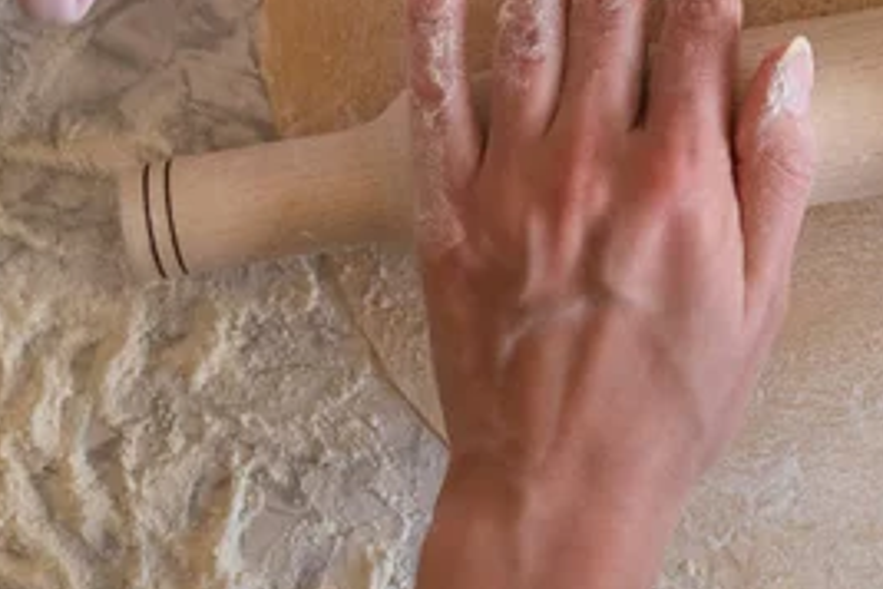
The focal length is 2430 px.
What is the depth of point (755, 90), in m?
0.620
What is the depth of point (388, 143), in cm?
63.9
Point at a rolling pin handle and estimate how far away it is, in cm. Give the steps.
Location: (150, 223)
Edges: (143, 167), (160, 279)
Size in the image = √((160 - 143)² + (279 - 167)²) = 113 px
True size ≈ 3.0 cm
Depth = focal length × true size / size in the image = 2430 × 3.0 / 113 = 64.5 cm
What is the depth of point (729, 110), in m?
0.630
